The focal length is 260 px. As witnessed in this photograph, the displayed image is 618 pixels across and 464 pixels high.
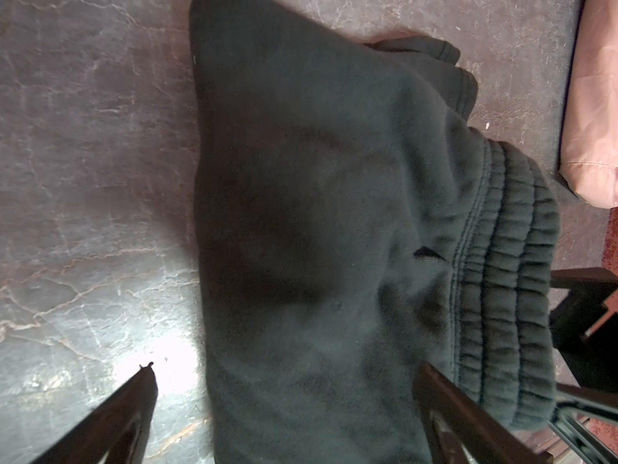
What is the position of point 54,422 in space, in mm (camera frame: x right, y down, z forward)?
(-129, 90, 120)

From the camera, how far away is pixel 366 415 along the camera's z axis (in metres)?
0.148

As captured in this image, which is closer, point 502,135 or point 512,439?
point 512,439

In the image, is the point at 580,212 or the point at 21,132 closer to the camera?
the point at 21,132

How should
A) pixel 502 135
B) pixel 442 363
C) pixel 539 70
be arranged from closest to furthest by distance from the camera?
1. pixel 442 363
2. pixel 502 135
3. pixel 539 70

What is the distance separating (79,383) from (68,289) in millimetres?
47

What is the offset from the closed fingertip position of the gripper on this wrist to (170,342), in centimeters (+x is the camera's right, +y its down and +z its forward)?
(-7.2, 1.0, 5.3)

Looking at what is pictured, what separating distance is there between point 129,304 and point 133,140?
8.2 centimetres

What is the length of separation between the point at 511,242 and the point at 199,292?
18.0cm

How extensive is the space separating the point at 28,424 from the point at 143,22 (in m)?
0.195

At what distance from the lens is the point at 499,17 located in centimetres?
29.4

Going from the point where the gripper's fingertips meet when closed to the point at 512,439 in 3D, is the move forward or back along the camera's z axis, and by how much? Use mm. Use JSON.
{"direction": "back", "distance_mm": 26}

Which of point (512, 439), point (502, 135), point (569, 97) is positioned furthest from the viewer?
point (569, 97)

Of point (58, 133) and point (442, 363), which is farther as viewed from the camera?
point (442, 363)

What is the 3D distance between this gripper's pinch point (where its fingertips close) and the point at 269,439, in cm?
7.3

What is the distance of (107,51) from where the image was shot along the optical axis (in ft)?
0.390

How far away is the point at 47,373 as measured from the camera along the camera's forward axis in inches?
4.62

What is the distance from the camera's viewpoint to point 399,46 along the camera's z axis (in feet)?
0.697

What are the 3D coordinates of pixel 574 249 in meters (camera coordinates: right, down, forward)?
(0.437, 0.028, 0.475)

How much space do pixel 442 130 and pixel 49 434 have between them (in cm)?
24.2

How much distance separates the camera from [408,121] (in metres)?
0.130

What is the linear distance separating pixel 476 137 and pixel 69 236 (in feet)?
0.703

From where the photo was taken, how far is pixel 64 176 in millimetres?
114

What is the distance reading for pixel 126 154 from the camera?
4.99 inches

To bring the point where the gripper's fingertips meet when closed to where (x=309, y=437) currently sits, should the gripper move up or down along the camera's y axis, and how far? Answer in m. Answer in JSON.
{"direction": "down", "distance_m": 0.054}

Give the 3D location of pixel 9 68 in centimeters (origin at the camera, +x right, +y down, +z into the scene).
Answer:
(-13.0, -6.6, 10.1)

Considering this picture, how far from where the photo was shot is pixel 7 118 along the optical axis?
102 millimetres
